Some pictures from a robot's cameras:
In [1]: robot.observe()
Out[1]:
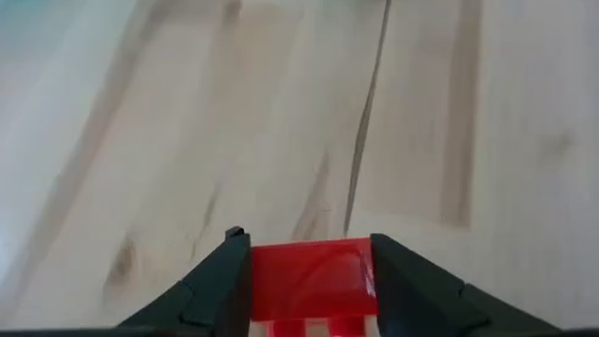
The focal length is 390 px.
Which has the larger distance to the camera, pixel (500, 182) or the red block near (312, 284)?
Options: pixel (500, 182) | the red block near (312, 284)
pixel (500, 182)
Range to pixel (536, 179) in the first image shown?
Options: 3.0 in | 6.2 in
6.2 in
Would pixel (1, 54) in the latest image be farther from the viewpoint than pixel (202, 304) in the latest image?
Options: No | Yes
Yes
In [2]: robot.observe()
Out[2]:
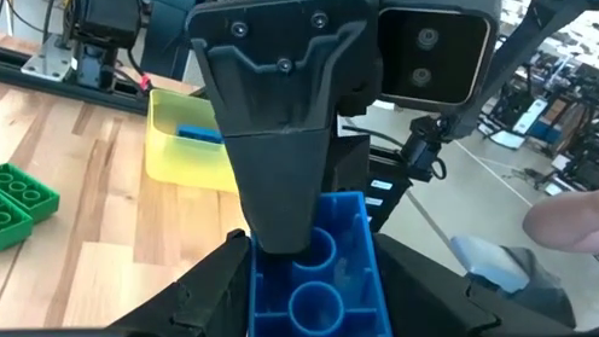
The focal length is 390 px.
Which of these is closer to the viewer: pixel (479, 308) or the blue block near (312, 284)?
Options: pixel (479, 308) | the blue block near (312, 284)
pixel (479, 308)
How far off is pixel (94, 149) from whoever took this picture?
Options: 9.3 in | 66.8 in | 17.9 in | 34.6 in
17.9 in
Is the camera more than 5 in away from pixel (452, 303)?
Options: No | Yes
No
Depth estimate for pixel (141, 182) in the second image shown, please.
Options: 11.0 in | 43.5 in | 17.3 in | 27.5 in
17.3 in
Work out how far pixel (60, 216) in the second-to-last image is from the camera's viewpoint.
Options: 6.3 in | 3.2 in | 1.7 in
6.3 in
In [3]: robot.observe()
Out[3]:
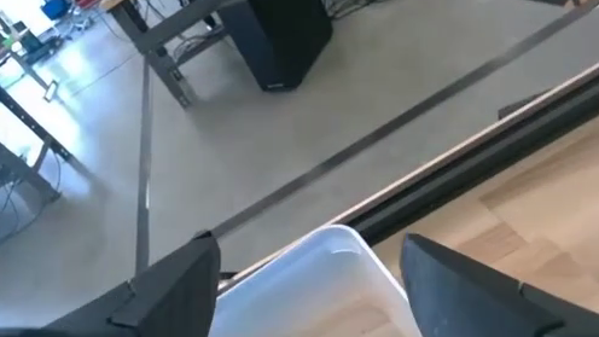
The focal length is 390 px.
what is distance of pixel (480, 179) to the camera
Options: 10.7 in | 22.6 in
10.7 in
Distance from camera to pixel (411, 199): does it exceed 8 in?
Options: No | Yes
Yes
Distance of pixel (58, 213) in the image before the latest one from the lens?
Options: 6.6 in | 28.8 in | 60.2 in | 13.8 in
13.8 in
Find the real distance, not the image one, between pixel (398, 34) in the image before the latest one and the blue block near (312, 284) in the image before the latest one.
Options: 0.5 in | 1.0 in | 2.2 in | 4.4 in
4.4 in
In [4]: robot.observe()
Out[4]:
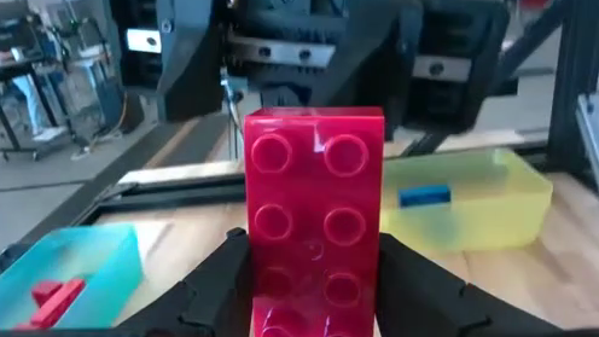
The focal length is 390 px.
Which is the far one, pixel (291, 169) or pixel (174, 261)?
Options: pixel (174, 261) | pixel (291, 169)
pixel (174, 261)
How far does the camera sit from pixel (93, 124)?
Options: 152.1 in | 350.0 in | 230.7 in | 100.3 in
152.1 in
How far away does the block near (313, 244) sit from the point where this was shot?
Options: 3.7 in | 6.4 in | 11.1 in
3.7 in
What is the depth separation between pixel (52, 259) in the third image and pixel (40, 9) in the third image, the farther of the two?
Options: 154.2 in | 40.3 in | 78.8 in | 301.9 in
78.8 in
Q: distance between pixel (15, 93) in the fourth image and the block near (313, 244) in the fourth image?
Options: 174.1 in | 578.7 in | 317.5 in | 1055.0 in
174.1 in
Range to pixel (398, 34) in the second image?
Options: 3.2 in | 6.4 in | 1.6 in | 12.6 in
6.4 in
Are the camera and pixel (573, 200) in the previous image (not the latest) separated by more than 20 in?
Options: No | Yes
No
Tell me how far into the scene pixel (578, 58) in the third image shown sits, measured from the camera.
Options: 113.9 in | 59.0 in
59.0 in
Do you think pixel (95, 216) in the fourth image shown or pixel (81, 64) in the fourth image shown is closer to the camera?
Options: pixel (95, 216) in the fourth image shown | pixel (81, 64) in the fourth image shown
pixel (95, 216) in the fourth image shown
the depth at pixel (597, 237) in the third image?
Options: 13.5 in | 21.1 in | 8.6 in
8.6 in
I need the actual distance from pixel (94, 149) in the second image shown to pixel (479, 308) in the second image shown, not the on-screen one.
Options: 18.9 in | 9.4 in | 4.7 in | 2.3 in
18.9 in
